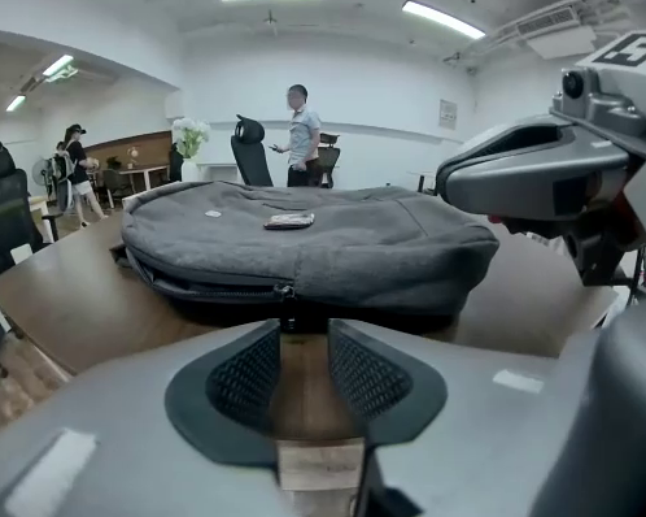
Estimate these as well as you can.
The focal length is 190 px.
[INFO] sensor-to-spot at (200, 224) distance: 0.225 metres
[INFO] the spot at (243, 63) depth value: 2.061 metres
[INFO] the spot at (400, 307) camera distance: 0.130 metres
[INFO] camera range to the spot at (295, 325): 0.159 metres
[INFO] distance camera to the spot at (440, 131): 3.051 metres
[INFO] which farther the spot at (221, 90) or the spot at (186, 278): The spot at (221, 90)
[INFO] estimated 3D distance, the spot at (200, 224) to the spot at (243, 63): 3.766 metres
[INFO] true distance the spot at (221, 90) to the spot at (440, 131): 4.112 metres
